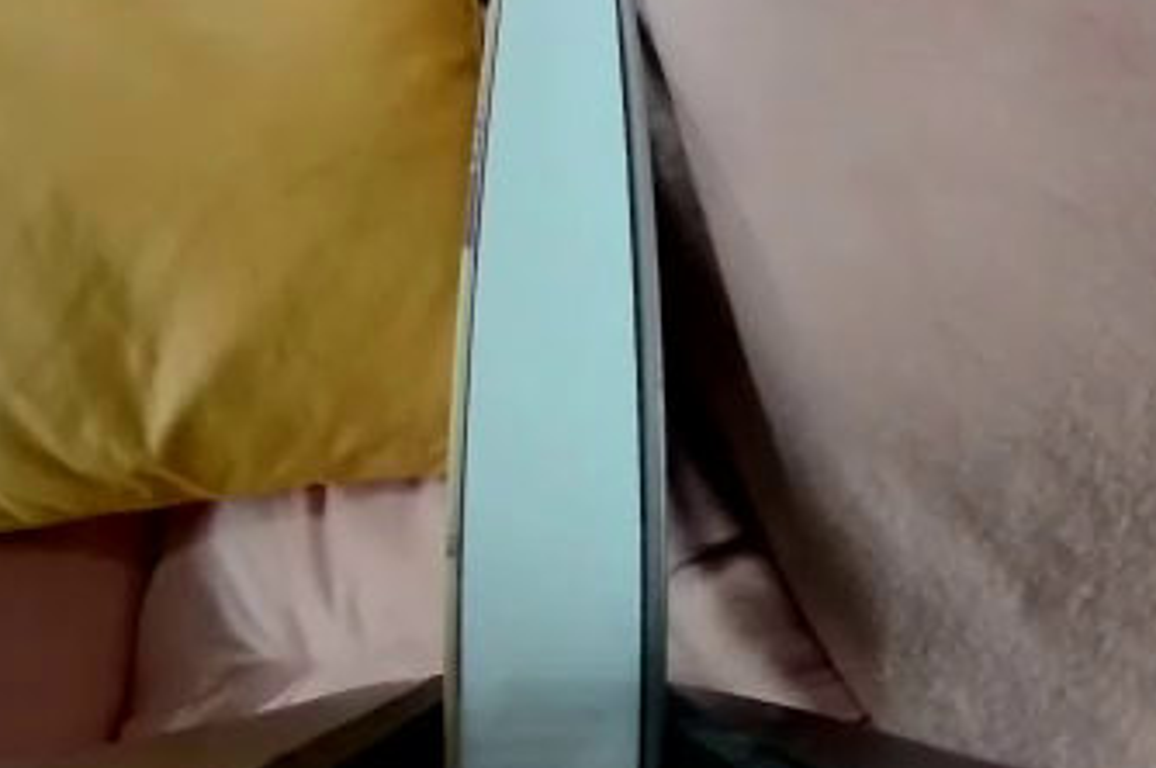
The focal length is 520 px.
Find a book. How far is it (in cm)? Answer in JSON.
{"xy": [548, 416], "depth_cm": 8.7}
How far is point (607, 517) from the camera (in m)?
0.084
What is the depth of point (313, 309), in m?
0.190
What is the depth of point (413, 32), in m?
0.175
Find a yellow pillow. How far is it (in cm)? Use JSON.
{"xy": [164, 70], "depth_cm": 14.3}
